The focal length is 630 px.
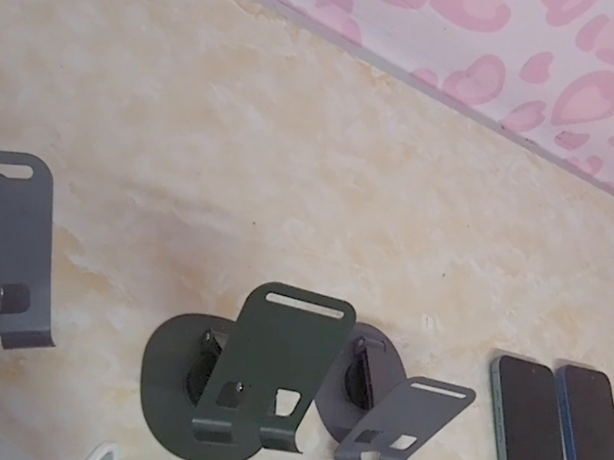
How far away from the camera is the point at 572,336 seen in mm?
573

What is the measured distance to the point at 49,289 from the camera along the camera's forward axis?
310 millimetres

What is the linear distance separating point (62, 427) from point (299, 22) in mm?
354

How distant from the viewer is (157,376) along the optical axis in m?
0.346

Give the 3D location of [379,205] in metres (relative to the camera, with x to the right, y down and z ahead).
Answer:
(0.058, -0.014, 0.501)

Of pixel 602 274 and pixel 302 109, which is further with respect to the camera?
pixel 602 274

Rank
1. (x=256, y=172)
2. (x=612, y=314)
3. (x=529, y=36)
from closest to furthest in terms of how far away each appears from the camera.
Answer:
(x=256, y=172)
(x=529, y=36)
(x=612, y=314)

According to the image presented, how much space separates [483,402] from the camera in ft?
1.549

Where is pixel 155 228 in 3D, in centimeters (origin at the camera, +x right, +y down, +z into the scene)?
(-8.8, 0.3, 38.8)

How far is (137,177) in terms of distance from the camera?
0.396 m

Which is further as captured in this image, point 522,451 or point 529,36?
point 529,36

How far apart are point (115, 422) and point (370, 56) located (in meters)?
0.385

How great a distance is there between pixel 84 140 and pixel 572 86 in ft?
1.538

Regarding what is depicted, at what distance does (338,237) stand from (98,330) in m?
0.184

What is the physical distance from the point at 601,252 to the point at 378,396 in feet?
1.258

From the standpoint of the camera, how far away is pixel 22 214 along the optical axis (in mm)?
295

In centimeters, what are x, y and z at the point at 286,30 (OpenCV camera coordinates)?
(-1.4, -13.8, 52.4)

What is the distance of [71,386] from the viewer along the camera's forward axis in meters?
0.323

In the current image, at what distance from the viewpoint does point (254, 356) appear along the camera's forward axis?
0.291 metres

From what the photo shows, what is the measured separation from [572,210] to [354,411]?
384 mm

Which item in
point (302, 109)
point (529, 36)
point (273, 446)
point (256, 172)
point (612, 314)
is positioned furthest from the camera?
point (612, 314)

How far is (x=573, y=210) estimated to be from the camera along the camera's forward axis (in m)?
0.662
